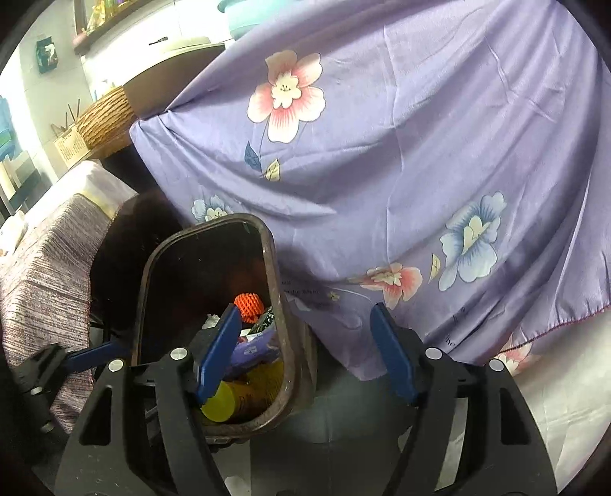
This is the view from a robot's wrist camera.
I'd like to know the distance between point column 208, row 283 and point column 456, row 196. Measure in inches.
approx 17.0 inches
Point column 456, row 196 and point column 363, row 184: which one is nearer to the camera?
Point column 456, row 196, it seems.
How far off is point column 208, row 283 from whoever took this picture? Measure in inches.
About 16.6 inches from the camera.
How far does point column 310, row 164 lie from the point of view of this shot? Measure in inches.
12.9 inches, roughly.
